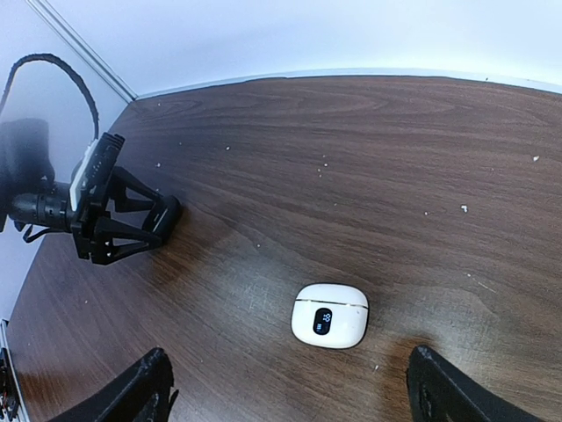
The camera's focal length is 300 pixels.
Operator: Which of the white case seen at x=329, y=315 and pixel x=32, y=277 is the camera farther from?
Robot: pixel x=32, y=277
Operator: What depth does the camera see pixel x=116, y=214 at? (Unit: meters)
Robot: 0.411
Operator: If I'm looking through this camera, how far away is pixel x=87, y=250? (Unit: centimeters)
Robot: 27.9
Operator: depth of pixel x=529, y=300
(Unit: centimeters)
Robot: 15.0
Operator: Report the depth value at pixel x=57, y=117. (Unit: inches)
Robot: 22.6
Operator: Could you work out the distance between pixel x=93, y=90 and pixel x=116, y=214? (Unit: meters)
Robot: 0.468
